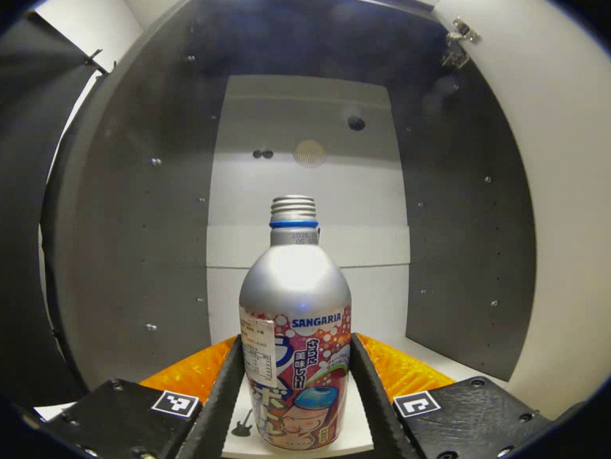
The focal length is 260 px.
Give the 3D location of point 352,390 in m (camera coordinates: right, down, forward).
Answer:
(0.049, 0.190, 0.211)

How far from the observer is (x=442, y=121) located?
0.296 m

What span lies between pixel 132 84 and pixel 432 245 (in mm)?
419

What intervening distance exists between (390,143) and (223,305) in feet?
1.457

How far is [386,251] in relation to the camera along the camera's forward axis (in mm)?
403

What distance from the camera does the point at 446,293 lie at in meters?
0.304

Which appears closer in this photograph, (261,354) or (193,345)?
(261,354)

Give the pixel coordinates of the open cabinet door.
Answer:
[591,216]

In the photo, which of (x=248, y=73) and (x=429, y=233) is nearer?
(x=429, y=233)

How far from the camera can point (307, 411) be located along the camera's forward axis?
4.15 inches

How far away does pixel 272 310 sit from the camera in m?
0.106

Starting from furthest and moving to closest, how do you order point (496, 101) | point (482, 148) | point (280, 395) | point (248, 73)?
1. point (248, 73)
2. point (482, 148)
3. point (496, 101)
4. point (280, 395)

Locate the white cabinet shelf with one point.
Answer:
(359, 434)

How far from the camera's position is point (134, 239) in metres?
0.167

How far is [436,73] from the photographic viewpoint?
27.7cm

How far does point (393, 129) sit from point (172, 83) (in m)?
0.415

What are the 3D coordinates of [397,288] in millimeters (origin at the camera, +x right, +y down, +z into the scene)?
(156, 115, 402)

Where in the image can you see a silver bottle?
[295,335]

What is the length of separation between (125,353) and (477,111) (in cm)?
43.6

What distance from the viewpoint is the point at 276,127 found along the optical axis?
0.425 m
